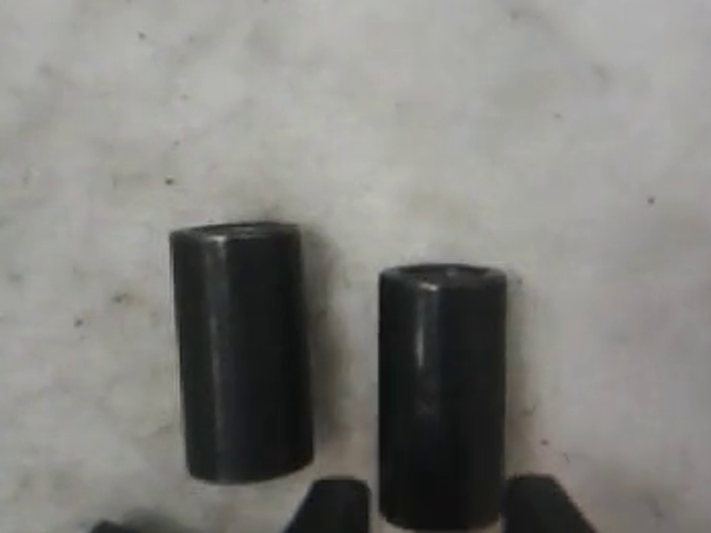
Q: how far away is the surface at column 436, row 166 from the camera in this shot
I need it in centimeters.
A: about 14.1 cm
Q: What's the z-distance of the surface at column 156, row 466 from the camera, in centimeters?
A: about 15.3 cm
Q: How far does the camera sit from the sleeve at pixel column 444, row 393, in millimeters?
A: about 128 mm
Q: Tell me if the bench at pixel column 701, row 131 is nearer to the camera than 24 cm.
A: yes
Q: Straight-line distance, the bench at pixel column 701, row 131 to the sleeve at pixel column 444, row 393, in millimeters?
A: about 51 mm
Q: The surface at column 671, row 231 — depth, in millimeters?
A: about 137 mm
